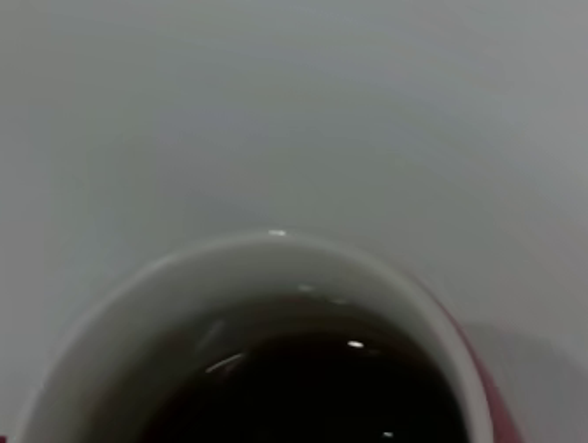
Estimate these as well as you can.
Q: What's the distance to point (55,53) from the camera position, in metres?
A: 0.334 m
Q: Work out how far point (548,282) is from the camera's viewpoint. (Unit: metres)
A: 0.262 m
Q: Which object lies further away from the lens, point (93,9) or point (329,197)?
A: point (93,9)
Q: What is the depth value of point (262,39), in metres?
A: 0.320 m
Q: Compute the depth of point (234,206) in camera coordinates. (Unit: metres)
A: 0.291 m
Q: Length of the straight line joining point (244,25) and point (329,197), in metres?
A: 0.070 m
